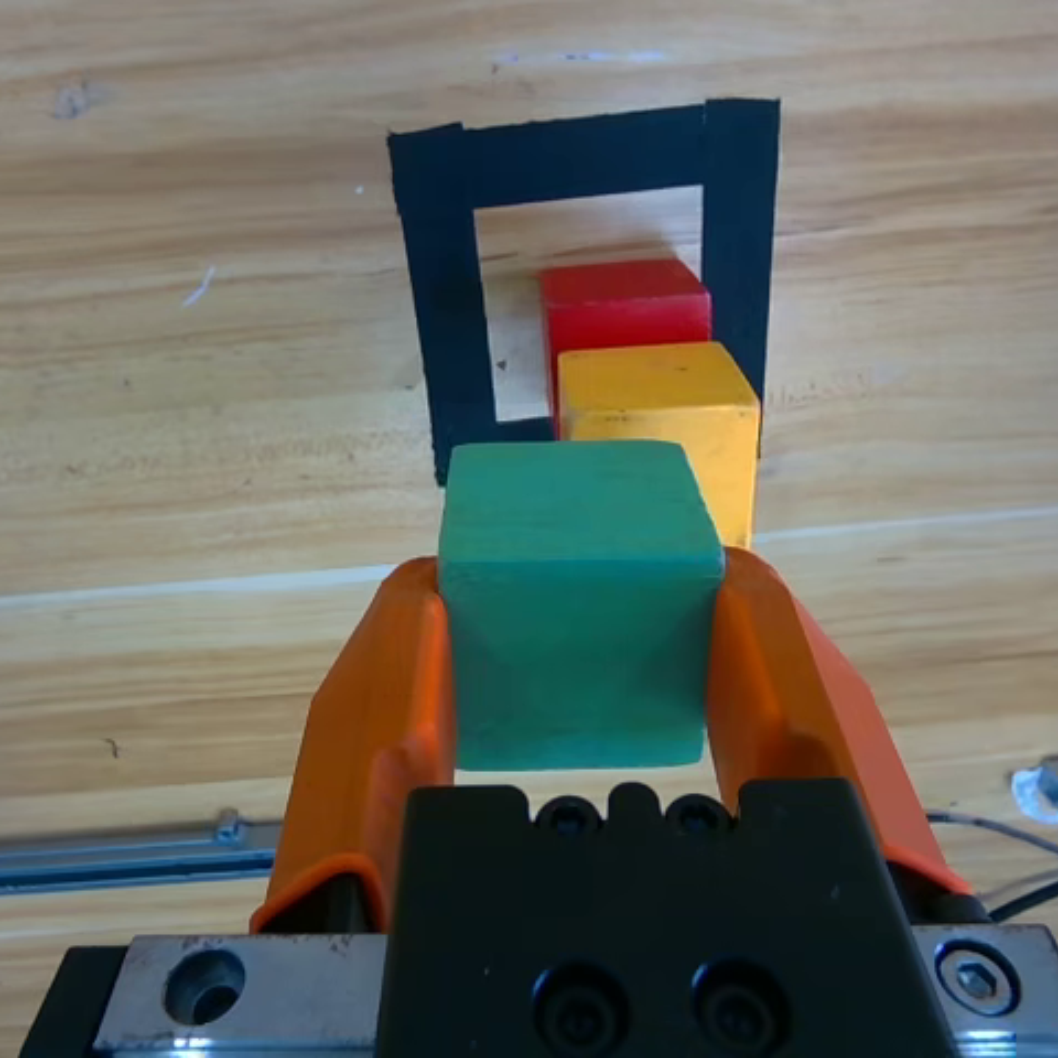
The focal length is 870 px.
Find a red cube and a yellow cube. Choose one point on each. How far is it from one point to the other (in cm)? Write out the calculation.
Red cube: at (622, 303), depth ≈ 20.8 cm
Yellow cube: at (686, 395), depth ≈ 18.4 cm
Difference across the image ≈ 2.8 cm
Depth difference = 20.8 - 18.4 = 2.4 cm
Distance = √(difference across the image² + depth difference²) = √(2.8² + 2.4²) = 3.7 cm
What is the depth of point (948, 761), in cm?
34.0
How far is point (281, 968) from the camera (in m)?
0.074
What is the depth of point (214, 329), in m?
0.249
